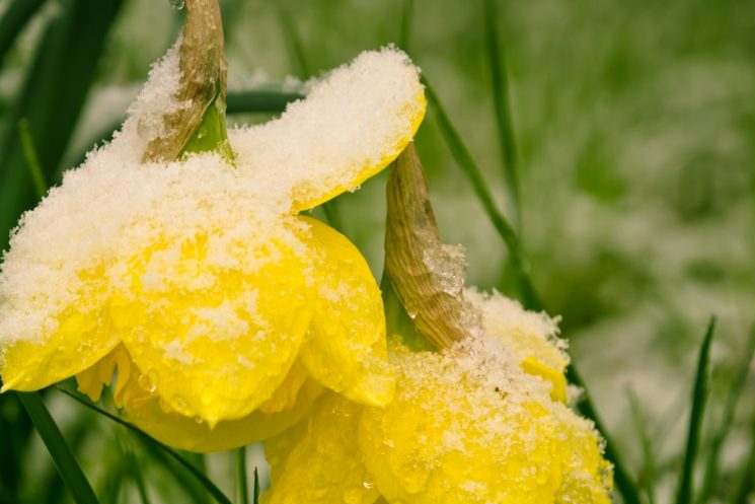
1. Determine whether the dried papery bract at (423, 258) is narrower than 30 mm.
Yes.
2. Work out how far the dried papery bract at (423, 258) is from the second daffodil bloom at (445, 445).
Close to 36 mm.
